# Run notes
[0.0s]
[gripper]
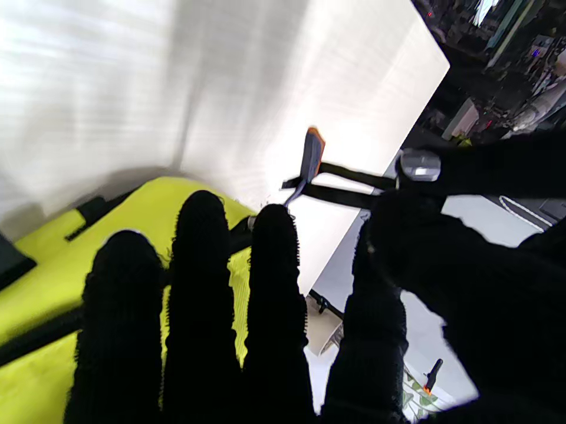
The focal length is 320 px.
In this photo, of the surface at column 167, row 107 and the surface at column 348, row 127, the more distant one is the surface at column 348, row 127.
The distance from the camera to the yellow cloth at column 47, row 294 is 0.127 m.
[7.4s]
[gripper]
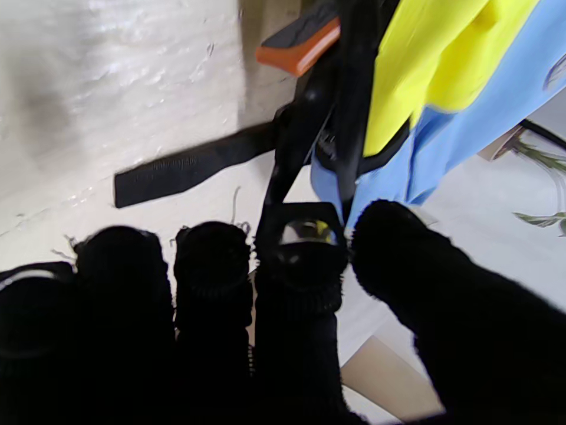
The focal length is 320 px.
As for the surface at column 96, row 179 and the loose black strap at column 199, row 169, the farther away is the loose black strap at column 199, row 169.
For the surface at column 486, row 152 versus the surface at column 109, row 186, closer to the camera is the surface at column 109, row 186.
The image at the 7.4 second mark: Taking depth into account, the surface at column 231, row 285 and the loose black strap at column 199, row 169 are 0.118 m apart.
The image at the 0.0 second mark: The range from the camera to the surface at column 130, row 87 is 0.140 m.
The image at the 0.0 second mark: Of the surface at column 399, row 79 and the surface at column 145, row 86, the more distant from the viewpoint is the surface at column 399, row 79.
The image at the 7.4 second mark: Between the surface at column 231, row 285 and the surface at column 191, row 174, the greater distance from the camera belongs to the surface at column 191, row 174.
